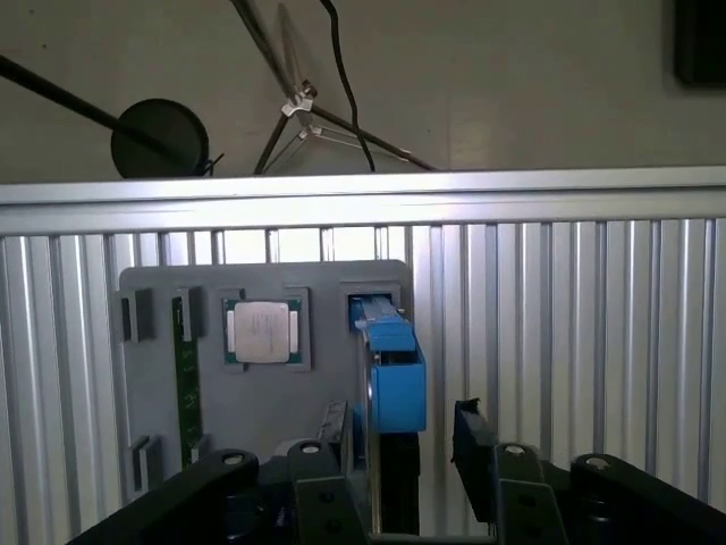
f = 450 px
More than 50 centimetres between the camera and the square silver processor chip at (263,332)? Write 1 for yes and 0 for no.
0

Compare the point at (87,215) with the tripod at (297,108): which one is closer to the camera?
point at (87,215)

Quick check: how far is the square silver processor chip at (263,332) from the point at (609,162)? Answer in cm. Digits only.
112.6

